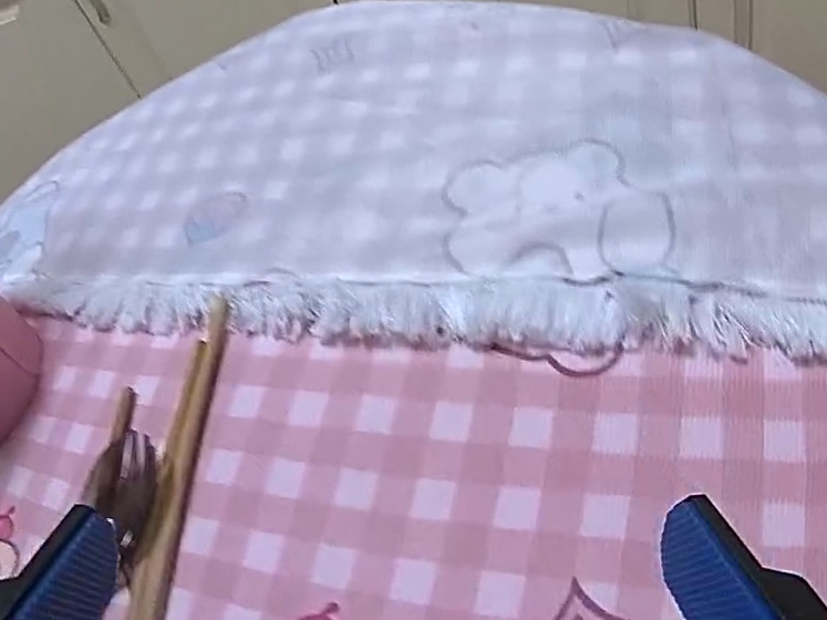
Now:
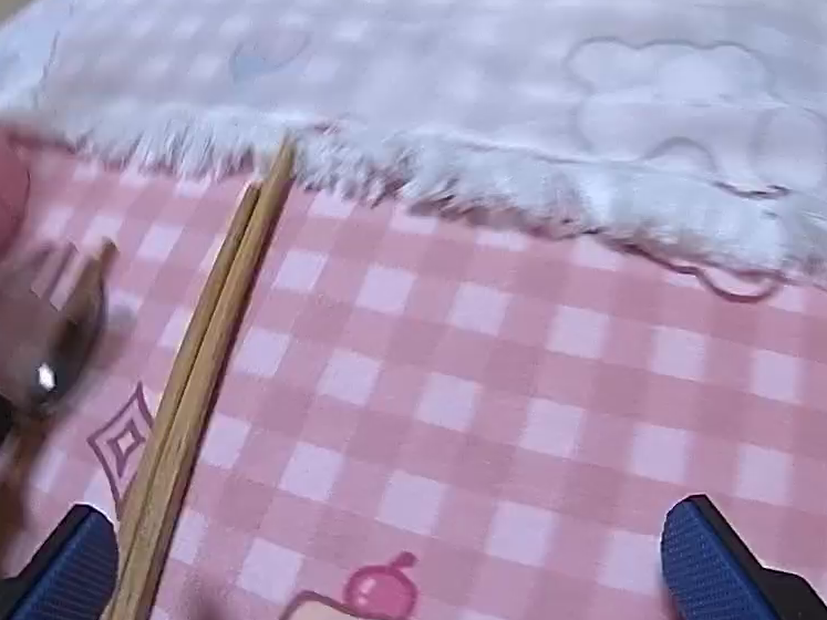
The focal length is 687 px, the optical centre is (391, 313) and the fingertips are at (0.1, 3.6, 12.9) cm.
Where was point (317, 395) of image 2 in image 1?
[264, 494]
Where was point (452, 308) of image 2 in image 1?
[356, 416]
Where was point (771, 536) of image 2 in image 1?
[615, 565]
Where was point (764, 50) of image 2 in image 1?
[617, 140]
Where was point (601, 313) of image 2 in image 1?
[469, 404]
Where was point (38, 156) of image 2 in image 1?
[45, 325]
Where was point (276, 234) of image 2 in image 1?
[222, 374]
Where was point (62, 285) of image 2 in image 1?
[75, 430]
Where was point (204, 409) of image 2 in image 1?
[179, 512]
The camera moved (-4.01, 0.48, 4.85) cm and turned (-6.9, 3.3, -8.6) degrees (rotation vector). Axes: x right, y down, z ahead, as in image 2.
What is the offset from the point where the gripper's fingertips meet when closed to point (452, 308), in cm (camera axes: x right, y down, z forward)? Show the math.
Same point in image 1: (356, 416)
Lens distortion: small
Without the rotation = (356, 416) rotated by (6.9, -3.3, 8.6) degrees = (308, 324)
Parallax in x = 308 - 452 = -144 px
Pixels from centre = 308 - 391 = -83 px
Depth = (focal length * move right - pixels from centre * move ahead) / parallax = (687 * (-4.01) - (-83) * 4.85) / (-144) = (-2754.87 - (-402.55)) / (-144) = -2352.32 / (-144) = 16.3 cm
Right of the camera = (x - centre x) * depth / focal length = (452 - 391) * 16.3 / 687 = 1.4 cm
Down from the camera = (y - centre y) * depth / focal length = (308 - 313) * 16.3 / 687 = -0.1 cm
Offset = (right, down, depth) - fingertips = (1.4, -0.1, 16.3) - (0.1, 3.6, 12.9) = (1.3, -3.7, 3.4) cm
If I closed now, would that point be between the fingertips? no
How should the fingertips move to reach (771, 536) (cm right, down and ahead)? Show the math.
Same point in image 1: (615, 565)
Lens distortion: too large to triangulate
Estimated depth ≈ 12.1 cm
Right of the camera ≈ 7.9 cm
Down from the camera ≈ 4.6 cm
Offset = (right, down, depth) - fingertips = (7.9, 4.6, 12.1) - (0.1, 3.6, 12.9) = (7.8, 1.0, -0.8) cm
If I closed now, would that point be between the fingertips? no
